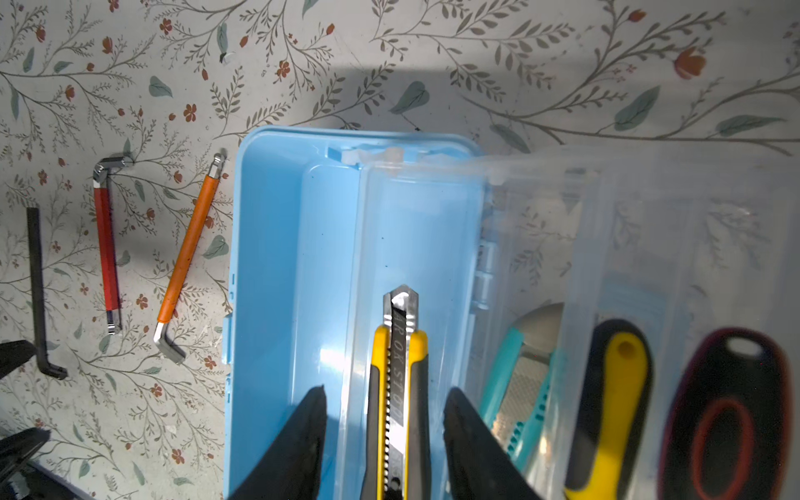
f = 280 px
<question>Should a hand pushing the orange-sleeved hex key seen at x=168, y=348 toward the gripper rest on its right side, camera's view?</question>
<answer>no</answer>
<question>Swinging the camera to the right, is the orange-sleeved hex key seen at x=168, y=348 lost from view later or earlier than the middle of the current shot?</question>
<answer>earlier</answer>
